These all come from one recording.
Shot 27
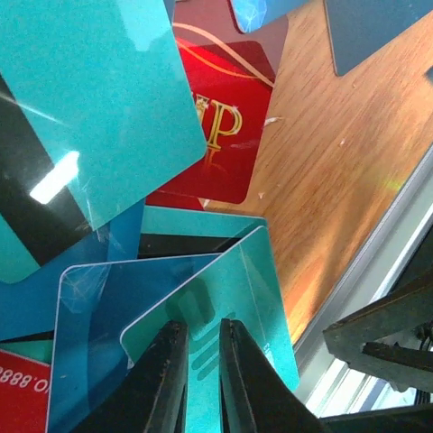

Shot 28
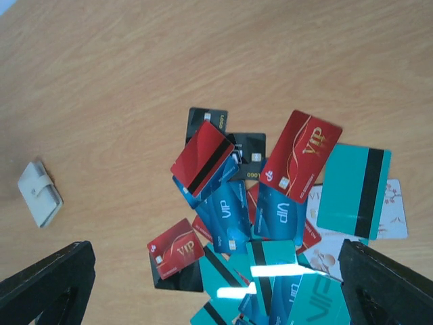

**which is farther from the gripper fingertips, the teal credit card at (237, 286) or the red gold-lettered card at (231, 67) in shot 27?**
the red gold-lettered card

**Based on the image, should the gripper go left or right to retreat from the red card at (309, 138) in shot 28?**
left

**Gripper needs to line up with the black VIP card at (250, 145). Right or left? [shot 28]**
right

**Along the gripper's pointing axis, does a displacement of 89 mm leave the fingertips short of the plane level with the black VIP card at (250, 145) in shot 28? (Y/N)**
Y

